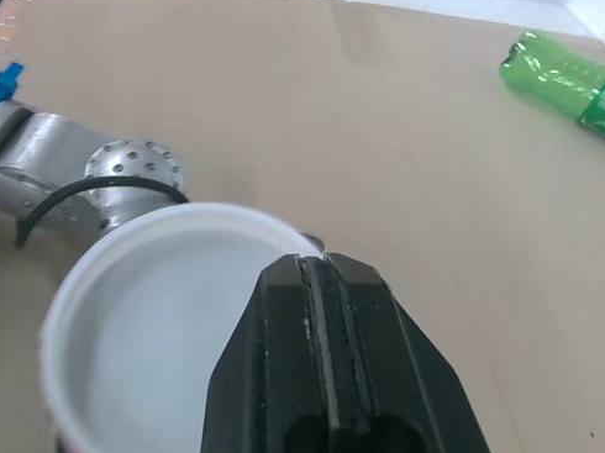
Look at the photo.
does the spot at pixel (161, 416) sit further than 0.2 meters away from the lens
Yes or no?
No
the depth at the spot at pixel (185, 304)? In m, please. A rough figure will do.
Estimated at 0.10 meters.
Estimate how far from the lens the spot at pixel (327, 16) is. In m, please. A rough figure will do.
About 0.59 meters from the camera.
